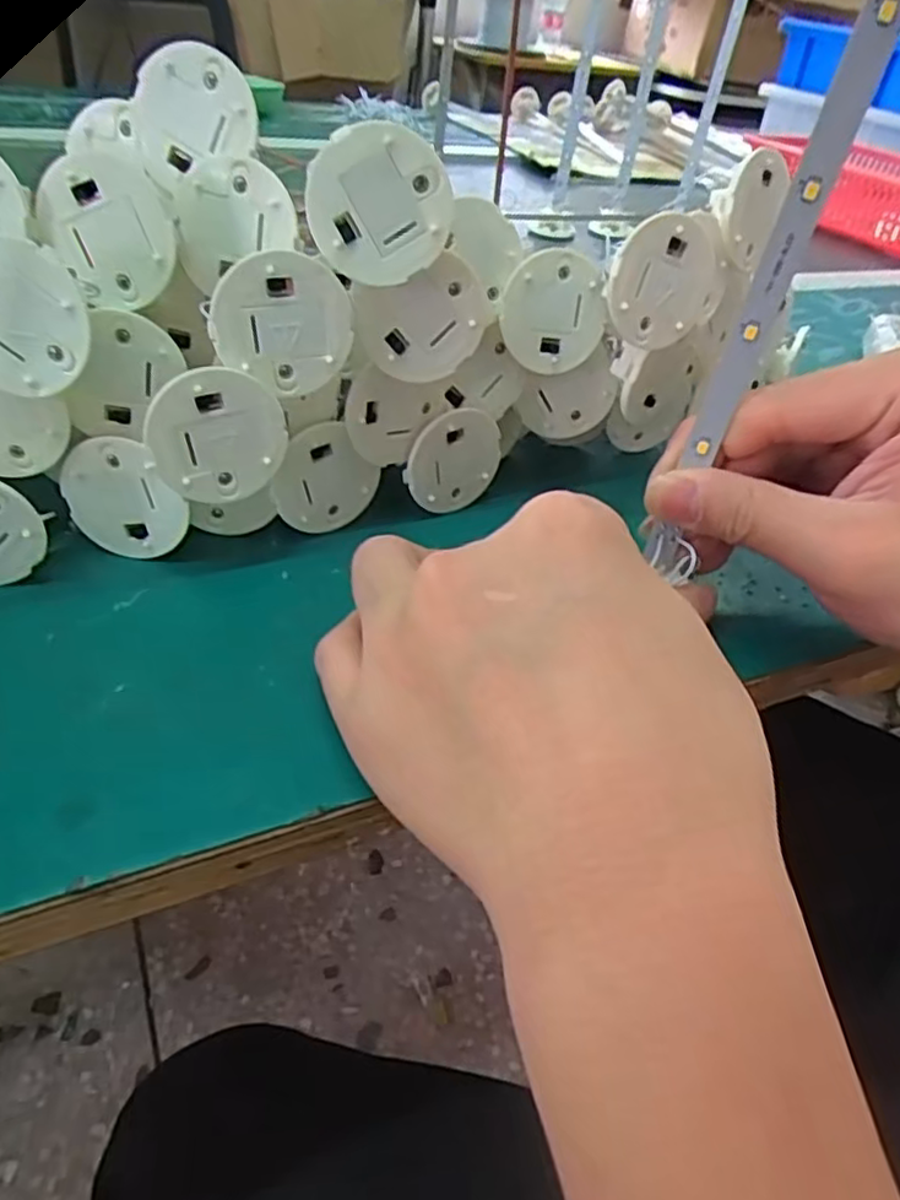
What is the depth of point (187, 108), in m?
0.22
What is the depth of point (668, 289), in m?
0.23
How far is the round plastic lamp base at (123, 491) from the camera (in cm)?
23.1
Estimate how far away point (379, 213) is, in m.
0.20
